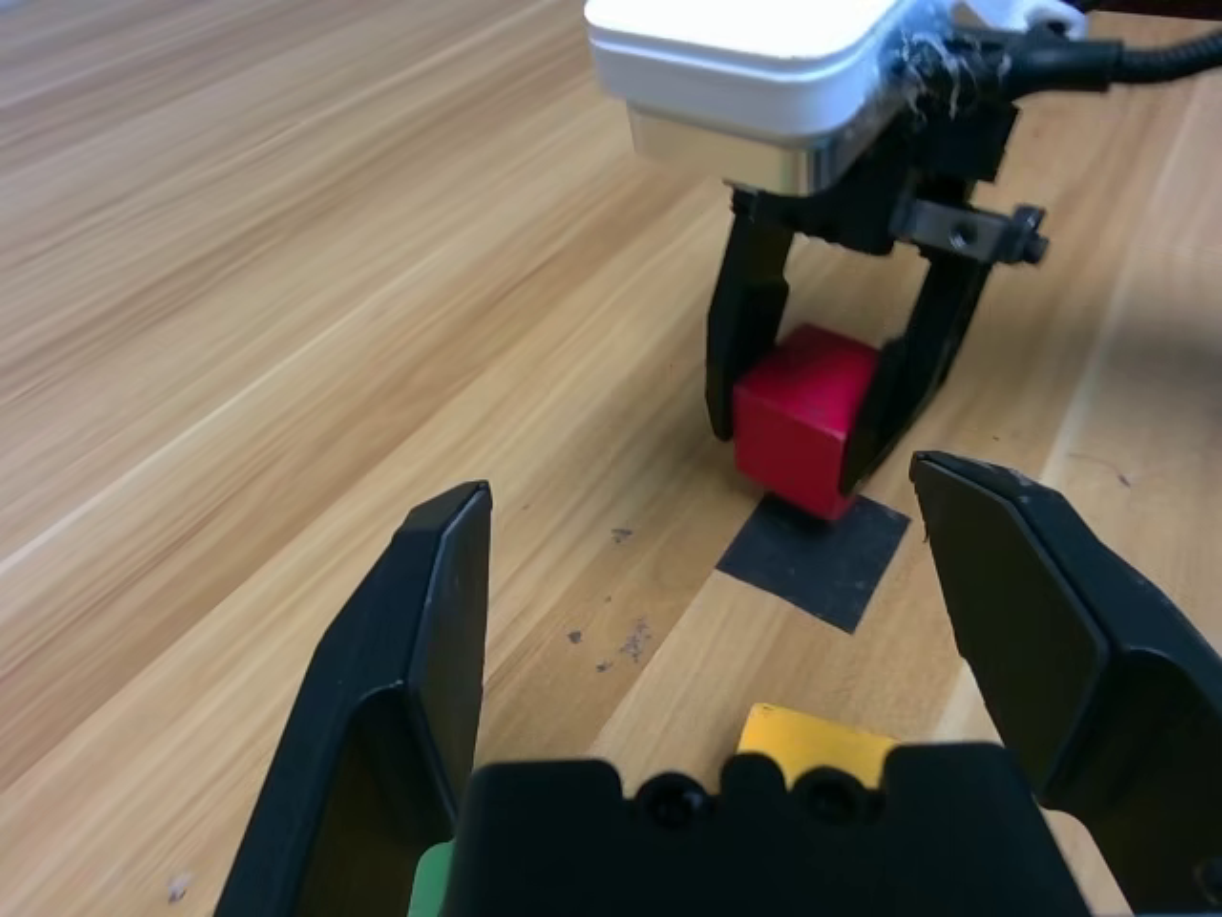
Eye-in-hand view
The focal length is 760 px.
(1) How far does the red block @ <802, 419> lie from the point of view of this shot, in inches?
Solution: 8.9
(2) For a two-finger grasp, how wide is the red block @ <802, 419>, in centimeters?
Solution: 3.8
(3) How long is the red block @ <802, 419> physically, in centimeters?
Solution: 5.7
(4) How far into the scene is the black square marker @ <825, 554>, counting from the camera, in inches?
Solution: 10.1
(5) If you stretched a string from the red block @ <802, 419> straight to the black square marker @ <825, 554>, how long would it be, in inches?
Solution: 2.2
